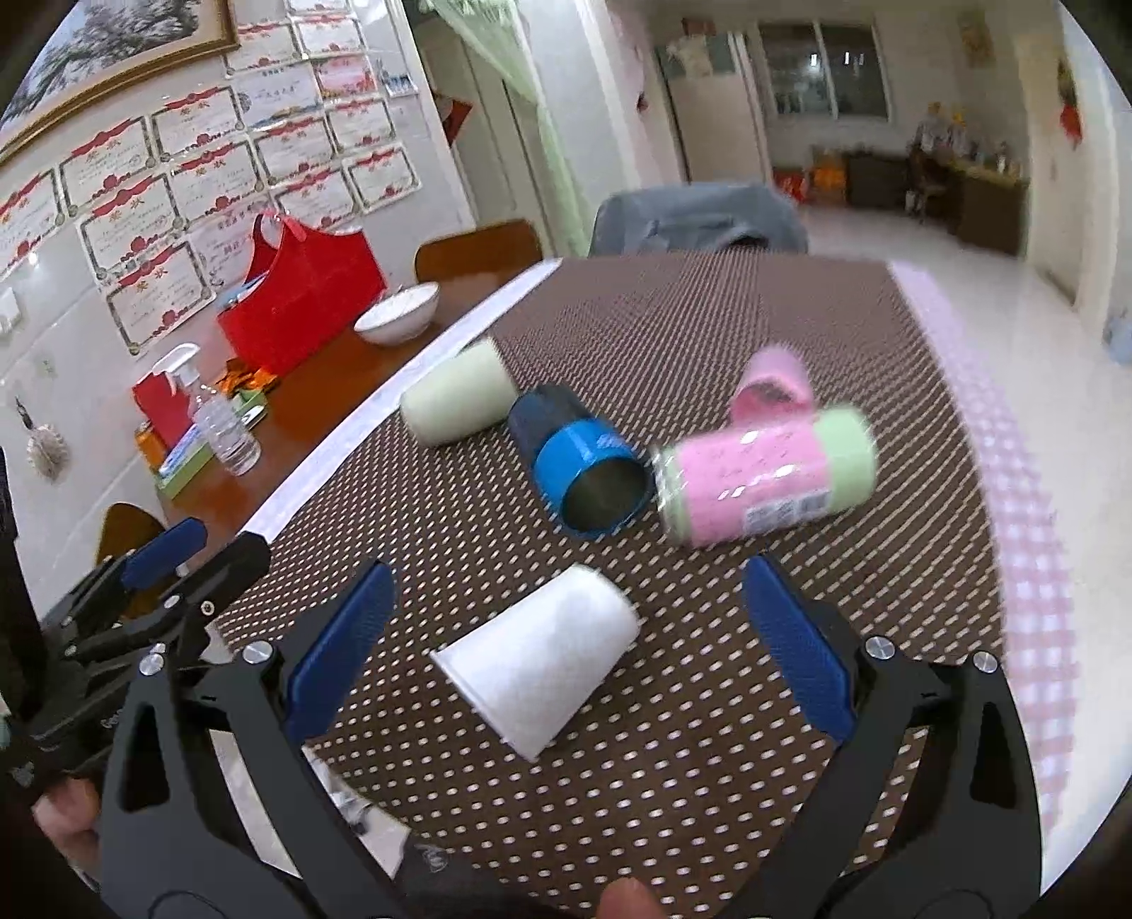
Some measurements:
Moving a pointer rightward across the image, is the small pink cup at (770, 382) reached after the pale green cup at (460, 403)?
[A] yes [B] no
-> A
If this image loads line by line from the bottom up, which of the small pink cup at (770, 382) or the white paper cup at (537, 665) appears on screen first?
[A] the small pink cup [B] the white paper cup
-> B
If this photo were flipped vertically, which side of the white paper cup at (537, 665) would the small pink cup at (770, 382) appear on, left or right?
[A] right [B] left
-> A
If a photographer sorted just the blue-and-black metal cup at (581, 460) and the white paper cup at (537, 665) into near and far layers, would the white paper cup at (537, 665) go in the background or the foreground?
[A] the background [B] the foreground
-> B
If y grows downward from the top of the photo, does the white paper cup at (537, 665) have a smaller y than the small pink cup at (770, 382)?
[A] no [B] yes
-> A
